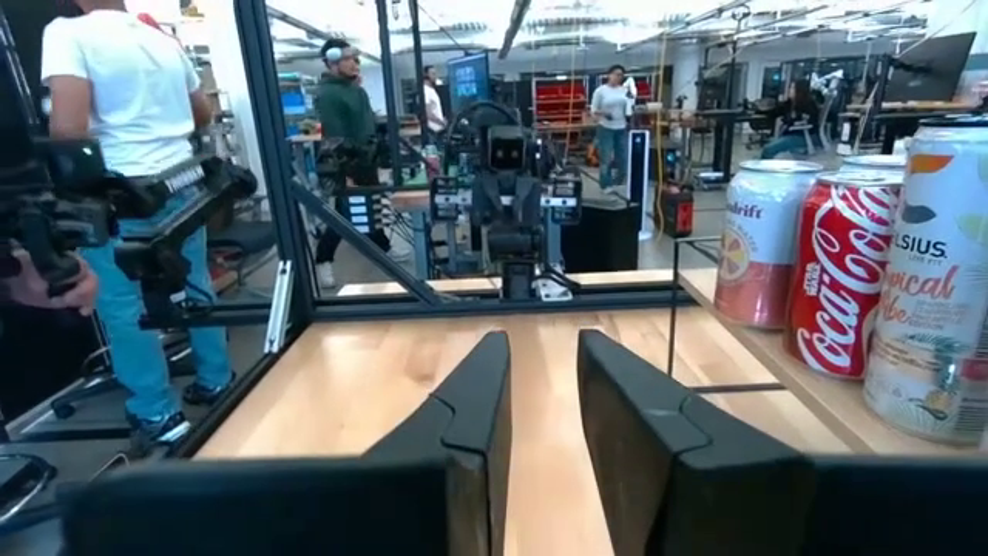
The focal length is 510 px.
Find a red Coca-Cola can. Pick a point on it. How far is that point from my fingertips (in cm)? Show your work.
Where the fingertips would meet: at (543, 365), depth ~ 10.9 cm
Red Coca-Cola can: at (852, 200), depth ~ 28.1 cm
Ahead = object depth - fingertip depth = 28.1 - 10.9 = 17.2 cm
Right of the fingertips ~ 19.1 cm
Down from the fingertips ~ -6.3 cm
Straight-line distance = sqrt(ahead**2 + right**2 + down**2) = sqrt(17.2**2 + 19.1**2 + (-6.3)**2) = 26.5 cm
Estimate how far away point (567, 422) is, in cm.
53.3
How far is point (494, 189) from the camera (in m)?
0.591
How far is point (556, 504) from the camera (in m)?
0.422
